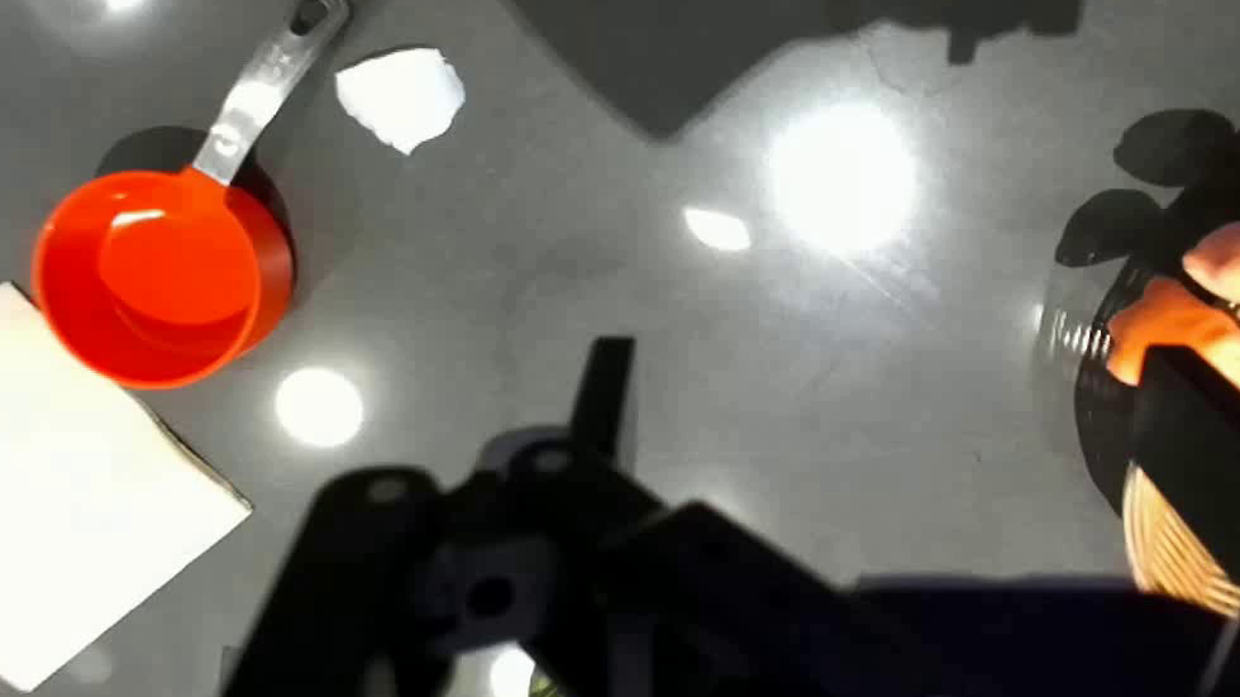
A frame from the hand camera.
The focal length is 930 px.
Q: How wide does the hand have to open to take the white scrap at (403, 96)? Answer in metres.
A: 0.04 metres
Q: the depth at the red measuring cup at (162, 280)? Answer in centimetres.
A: 36 centimetres
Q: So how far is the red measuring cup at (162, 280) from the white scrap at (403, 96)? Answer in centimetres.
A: 13 centimetres
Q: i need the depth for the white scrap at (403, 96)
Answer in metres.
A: 0.33 metres
